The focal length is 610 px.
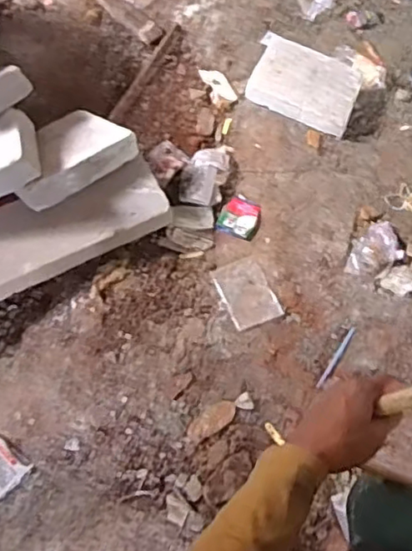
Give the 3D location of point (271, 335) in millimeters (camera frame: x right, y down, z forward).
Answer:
(156, 136, 1434)

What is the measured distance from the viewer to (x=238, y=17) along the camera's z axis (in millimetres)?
1816

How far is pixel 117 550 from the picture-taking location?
129.0cm

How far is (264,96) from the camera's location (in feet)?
5.363

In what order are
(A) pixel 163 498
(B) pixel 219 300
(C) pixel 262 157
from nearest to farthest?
(A) pixel 163 498, (B) pixel 219 300, (C) pixel 262 157

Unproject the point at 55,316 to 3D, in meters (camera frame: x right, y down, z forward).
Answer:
(-0.341, 0.090, 1.447)

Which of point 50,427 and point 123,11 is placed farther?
point 123,11

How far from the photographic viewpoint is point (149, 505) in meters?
1.320

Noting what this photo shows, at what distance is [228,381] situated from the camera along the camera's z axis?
1.393m

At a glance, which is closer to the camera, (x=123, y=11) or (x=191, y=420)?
(x=191, y=420)

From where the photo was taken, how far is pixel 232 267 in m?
1.506

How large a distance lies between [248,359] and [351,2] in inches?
45.46

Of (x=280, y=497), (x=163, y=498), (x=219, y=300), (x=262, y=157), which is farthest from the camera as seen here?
(x=262, y=157)

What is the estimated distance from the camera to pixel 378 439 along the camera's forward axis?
541 mm

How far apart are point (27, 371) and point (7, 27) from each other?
955mm

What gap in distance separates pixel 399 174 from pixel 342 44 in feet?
1.472

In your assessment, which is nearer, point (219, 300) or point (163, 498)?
point (163, 498)

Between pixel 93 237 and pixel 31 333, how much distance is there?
10.15 inches

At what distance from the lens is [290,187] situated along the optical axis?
5.212ft

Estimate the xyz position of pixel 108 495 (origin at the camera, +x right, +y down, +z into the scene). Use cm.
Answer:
(-19.7, 45.1, 133.8)

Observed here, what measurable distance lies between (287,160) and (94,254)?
0.567m

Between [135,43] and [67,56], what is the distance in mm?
197

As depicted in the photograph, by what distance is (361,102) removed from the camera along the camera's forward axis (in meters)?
1.659
